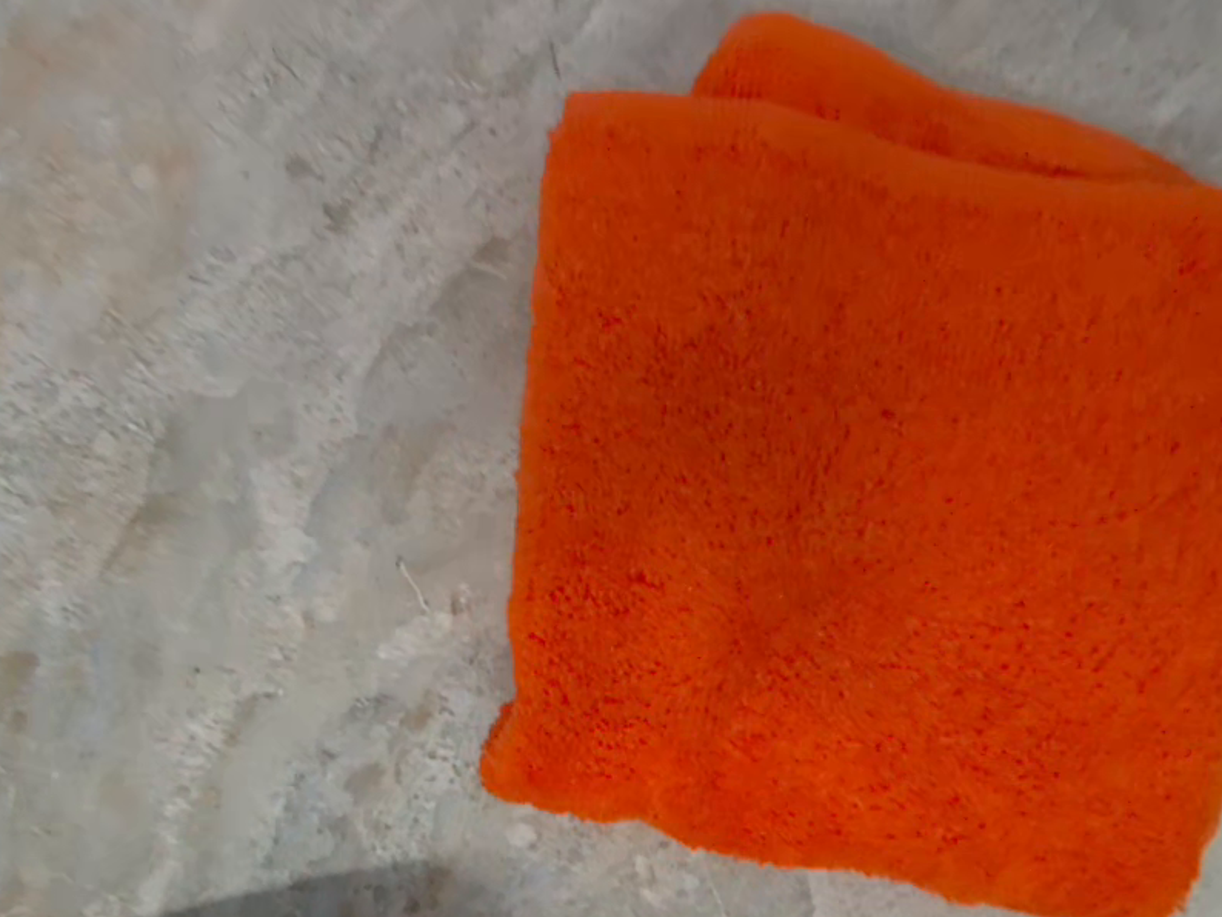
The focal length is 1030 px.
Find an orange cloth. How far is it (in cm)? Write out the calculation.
Position in the image: (924, 351)
Opposite edges: (814, 864), (961, 94)
Apparent span = √((961 - 814)² + (864 - 94)²) = 784 px
Physical span ≈ 15.0 cm
Depth = focal length · physical span / apparent span = 1030 · 15.0 / 784 = 19.7 cm
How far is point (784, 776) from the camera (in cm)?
19.8
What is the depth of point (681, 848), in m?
0.222
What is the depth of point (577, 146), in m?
0.204
